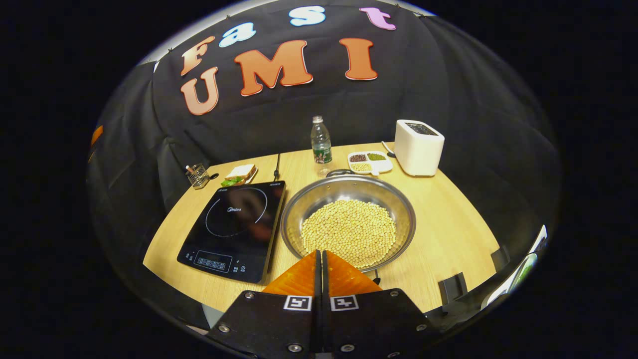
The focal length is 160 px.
camera distance: the spot at pixel (x=423, y=140) less than the induction cooktop at (x=234, y=229)? Answer in JSON.
=> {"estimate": false}
What's the camera's distance to the spot at pixel (x=289, y=296), in millimeters? No need to be exact. Answer in JSON.
=> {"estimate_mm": 65}
Checking: how far is the induction cooktop at (x=234, y=229) from the spot at pixel (x=289, y=296), in millimeters? No need to be exact. Answer in JSON.
=> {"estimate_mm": 297}
In this picture, how far from the camera is the spot at pixel (x=267, y=248), in millimeters? No need to be exact. Answer in JSON.
=> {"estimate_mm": 260}
